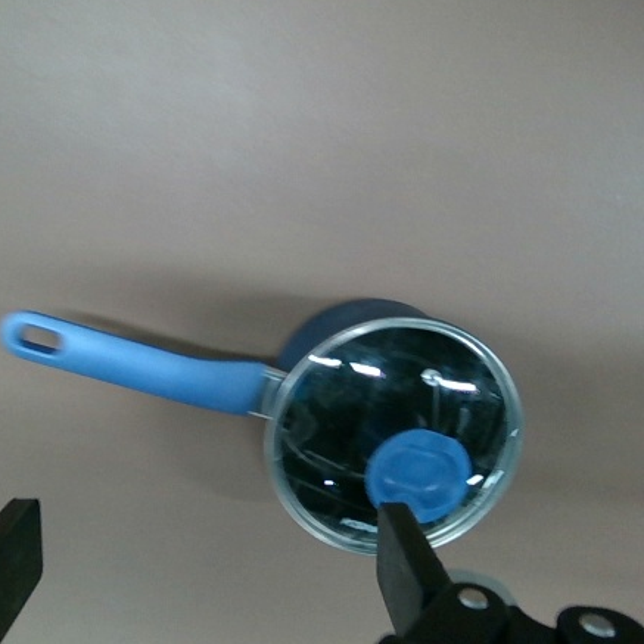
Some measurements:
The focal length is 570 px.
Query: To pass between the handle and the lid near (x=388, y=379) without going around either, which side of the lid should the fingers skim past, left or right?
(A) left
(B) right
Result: A
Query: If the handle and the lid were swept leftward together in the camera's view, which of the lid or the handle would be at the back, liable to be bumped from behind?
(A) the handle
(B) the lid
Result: B
